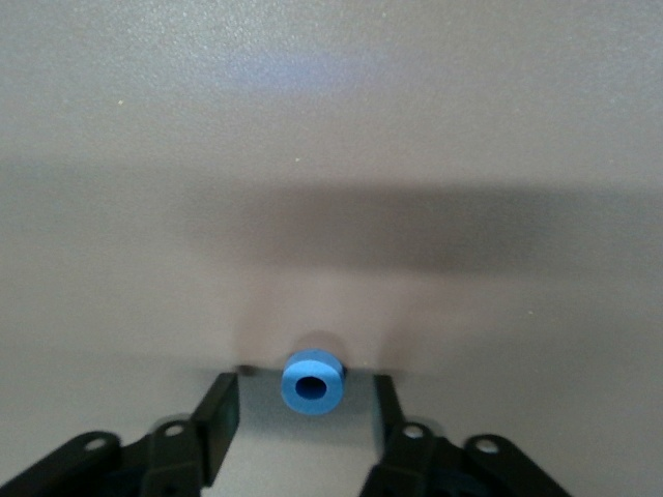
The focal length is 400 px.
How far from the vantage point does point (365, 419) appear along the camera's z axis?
0.164 metres

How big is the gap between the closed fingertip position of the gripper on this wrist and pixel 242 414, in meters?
0.029

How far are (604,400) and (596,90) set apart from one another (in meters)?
0.116

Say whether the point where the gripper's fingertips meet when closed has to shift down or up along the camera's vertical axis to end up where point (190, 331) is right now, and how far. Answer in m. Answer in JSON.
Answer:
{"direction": "up", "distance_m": 0.028}

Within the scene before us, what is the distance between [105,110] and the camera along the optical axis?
0.133 m

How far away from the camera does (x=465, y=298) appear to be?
146mm

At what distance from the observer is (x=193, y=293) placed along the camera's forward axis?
0.151 m

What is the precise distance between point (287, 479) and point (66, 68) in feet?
0.591

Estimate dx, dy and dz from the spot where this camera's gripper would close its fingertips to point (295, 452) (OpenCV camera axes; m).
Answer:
(-0.006, 0.027, 0.007)

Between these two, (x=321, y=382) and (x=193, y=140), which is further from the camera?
(x=321, y=382)

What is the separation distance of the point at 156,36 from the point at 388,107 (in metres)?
0.077

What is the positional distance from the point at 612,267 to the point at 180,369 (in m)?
0.167

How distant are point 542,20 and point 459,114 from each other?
0.035m

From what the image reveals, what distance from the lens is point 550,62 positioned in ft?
0.401

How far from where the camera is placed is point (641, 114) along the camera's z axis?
0.125m

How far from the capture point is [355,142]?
0.132m

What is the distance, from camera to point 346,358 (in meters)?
0.156

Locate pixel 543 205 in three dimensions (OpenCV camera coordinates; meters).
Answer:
(0.071, -0.015, 0.135)

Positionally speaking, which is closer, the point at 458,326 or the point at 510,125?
the point at 510,125

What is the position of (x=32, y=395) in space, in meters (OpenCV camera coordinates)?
(-0.128, 0.062, 0.169)

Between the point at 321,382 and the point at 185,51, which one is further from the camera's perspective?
the point at 321,382

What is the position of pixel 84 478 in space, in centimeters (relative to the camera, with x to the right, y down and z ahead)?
(-6.0, 5.5, 9.6)

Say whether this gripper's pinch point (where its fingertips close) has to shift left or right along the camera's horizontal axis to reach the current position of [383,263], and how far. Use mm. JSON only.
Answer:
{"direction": "right", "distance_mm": 29}

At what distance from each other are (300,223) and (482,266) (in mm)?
66

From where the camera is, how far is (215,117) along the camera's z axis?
0.433 feet
